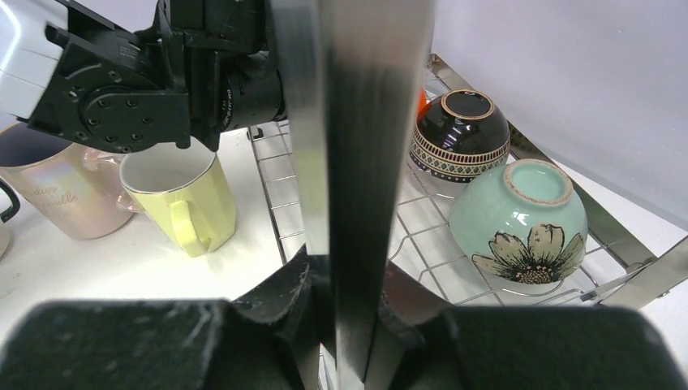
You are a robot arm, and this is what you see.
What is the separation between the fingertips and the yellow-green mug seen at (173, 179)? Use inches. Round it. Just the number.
10
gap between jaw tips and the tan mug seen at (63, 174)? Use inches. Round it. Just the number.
13
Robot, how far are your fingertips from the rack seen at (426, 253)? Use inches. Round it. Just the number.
9
